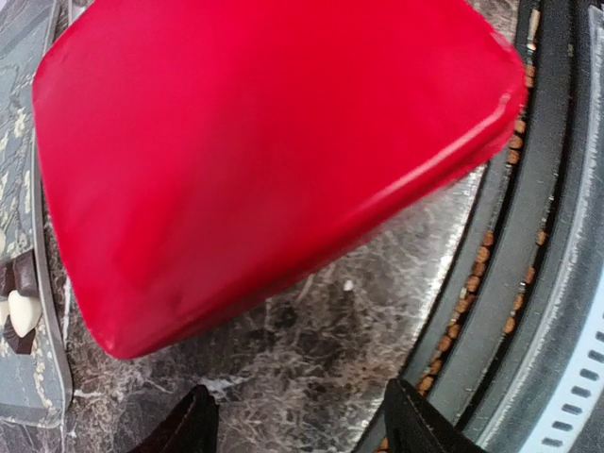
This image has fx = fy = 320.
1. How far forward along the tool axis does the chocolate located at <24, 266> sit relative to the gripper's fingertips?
I'd say 0.075 meters.
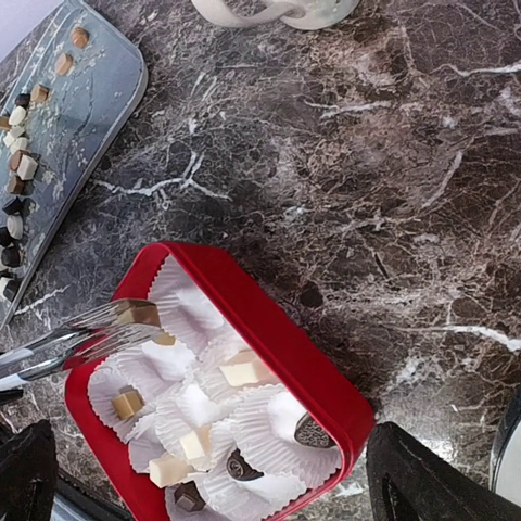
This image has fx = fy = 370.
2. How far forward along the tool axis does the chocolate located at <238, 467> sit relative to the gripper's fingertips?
I'd say 0.087 meters.
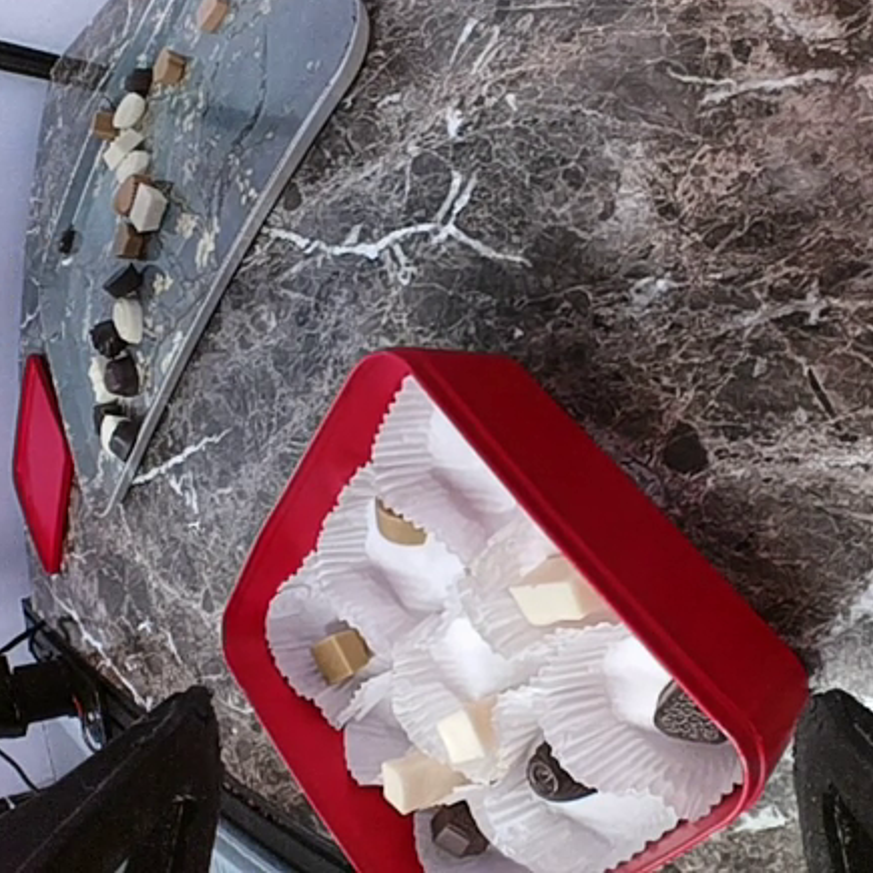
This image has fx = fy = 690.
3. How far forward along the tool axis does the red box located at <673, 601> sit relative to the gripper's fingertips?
I'd say 0.078 meters.
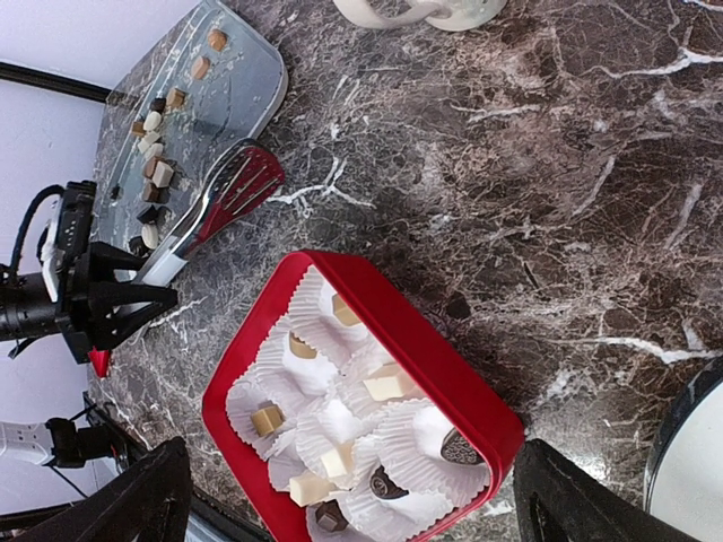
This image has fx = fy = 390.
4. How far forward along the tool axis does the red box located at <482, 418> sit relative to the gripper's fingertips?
I'd say 0.068 meters.
